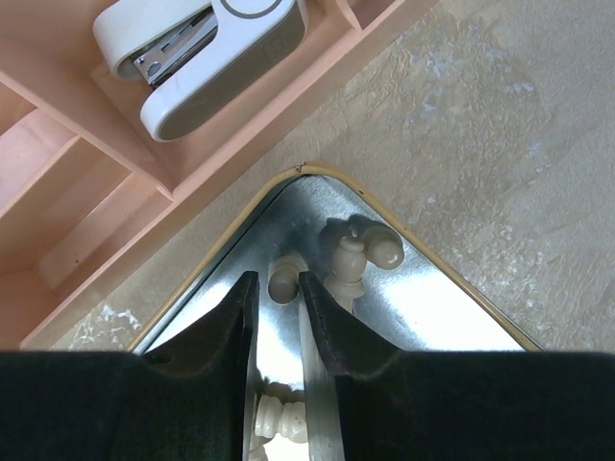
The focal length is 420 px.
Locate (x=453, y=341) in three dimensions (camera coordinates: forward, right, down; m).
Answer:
(0.175, 0.060, 0.046)

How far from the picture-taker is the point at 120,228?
16.9 cm

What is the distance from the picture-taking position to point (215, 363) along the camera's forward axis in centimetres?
6.7

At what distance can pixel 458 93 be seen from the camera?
167 mm

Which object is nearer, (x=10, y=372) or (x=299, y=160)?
(x=10, y=372)

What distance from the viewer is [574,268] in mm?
171

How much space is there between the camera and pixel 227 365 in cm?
7.0

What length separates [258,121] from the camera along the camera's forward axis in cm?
13.2

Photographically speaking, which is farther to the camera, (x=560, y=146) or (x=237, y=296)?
(x=560, y=146)

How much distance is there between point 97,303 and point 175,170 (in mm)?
81

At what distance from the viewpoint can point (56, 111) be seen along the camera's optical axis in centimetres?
10.6

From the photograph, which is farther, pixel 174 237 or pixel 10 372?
pixel 174 237

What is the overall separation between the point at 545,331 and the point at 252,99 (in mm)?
147

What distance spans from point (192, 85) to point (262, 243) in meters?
0.076

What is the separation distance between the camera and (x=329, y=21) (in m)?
0.136

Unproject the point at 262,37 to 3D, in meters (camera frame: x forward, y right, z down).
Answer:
(0.119, -0.013, -0.055)

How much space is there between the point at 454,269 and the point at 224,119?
0.105 meters

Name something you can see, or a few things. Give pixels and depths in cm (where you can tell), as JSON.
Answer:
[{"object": "yellow tray", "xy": [463, 288]}, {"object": "white stapler", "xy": [194, 47], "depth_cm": 12.3}]
